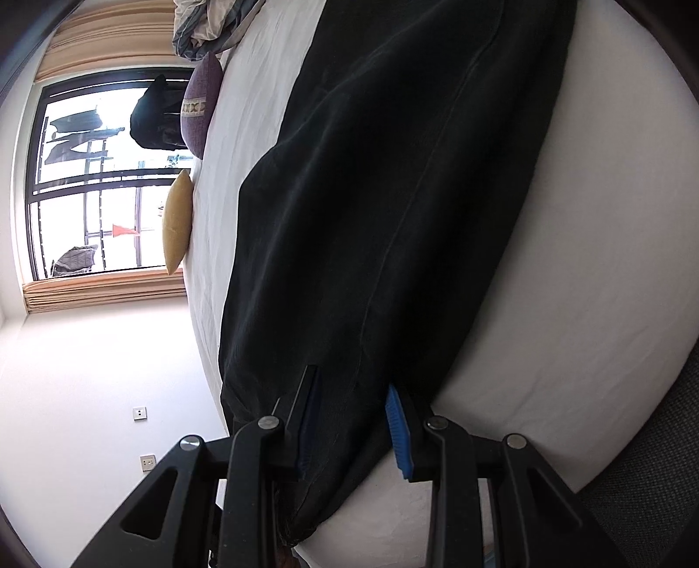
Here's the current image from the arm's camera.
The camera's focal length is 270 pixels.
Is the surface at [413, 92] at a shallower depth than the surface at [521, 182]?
no

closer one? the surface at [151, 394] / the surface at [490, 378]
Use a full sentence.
The surface at [151, 394] and the surface at [490, 378] differ in depth, and the closer of them is the surface at [490, 378].

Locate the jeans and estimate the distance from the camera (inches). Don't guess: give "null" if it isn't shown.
[393, 197], 4.4 inches

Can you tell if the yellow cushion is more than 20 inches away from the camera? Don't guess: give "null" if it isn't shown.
yes

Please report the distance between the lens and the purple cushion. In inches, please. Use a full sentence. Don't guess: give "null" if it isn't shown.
The estimated depth of the purple cushion from the camera is 24.3 inches.

